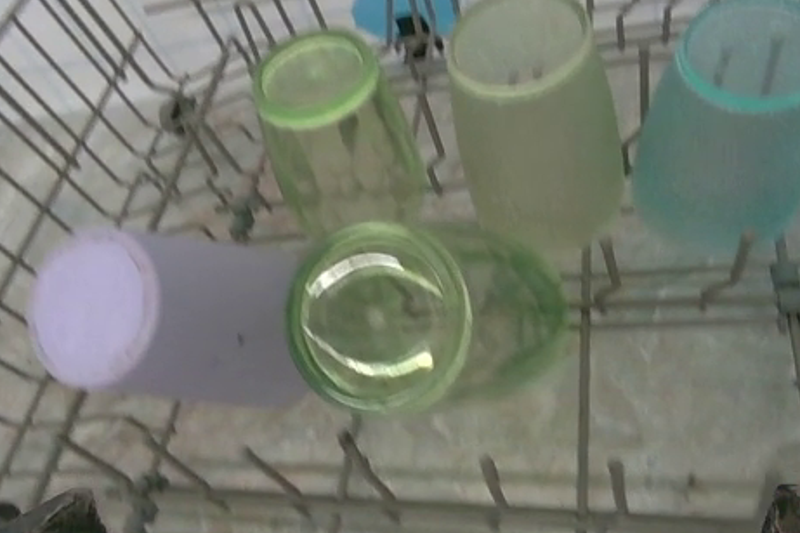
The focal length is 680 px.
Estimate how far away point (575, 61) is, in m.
0.254
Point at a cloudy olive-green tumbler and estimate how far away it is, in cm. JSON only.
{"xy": [533, 105], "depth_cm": 25.9}
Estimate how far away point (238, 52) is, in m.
0.577
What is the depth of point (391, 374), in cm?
21.0
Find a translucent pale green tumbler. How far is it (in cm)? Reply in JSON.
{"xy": [386, 316], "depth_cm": 22.0}
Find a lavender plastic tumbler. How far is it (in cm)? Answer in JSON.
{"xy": [169, 316], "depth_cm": 24.7}
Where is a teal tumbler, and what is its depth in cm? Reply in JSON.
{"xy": [733, 113], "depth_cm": 24.3}
